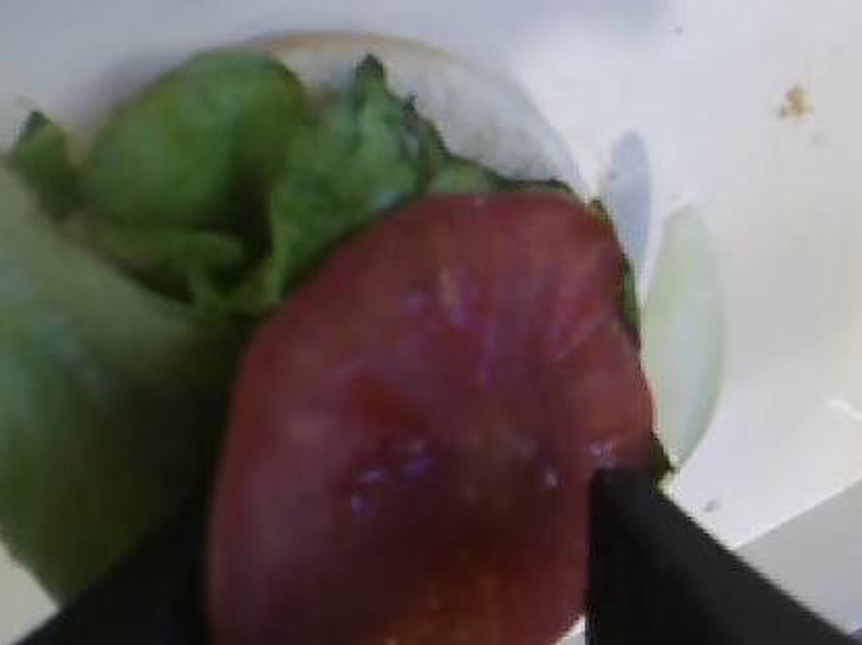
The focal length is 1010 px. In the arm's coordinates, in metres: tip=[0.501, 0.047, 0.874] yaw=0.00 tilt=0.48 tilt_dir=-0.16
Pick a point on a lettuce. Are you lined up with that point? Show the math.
Lettuce: at (5, 381)
Going straight down, the gripper lands at: (428, 544)
Offset right in the image ≈ -0.041 m
Offset up in the image ≈ 0.028 m
Image right, in the arm's axes = (cos(yaw), sin(yaw)) = (cos(0.00), sin(0.00)) = (1.000, 0.000)
Image up, in the arm's axes = (-sin(yaw), cos(yaw)) = (0.000, 1.000)
Move = offset right × image right + offset up × image up = -0.041 × (1.000, 0.000) + 0.028 × (0.000, 1.000) = (-0.041, 0.028) m
Goal = tip + move = (0.501, 0.047) + (-0.041, 0.028) = (0.460, 0.075) m
Distance to move = √((-0.041)² + 0.028²) = 0.050 m
Lined up (within 0.02 m)? 0.050 ≥ 0.02, so no
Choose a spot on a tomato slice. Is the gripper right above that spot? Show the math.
Tomato slice: at (418, 482)
Going straight down, the gripper lands at: (428, 544)
Offset right in the image ≈ -0.006 m
Offset up in the image ≈ 0.018 m
Image right, in the arm's axes = (cos(yaw), sin(yaw)) = (cos(0.00), sin(0.00)) = (1.000, 0.000)
Image up, in the arm's axes = (-sin(yaw), cos(yaw)) = (0.000, 1.000)
Move = offset right × image right + offset up × image up = -0.006 × (1.000, 0.000) + 0.018 × (0.000, 1.000) = (-0.006, 0.018) m
Goal = tip + move = (0.501, 0.047) + (-0.006, 0.018) = (0.495, 0.065) m
Distance to move = √((-0.006)² + 0.018²) = 0.019 m
Lined up (within 0.02 m)? 0.019 < 0.02, so yes
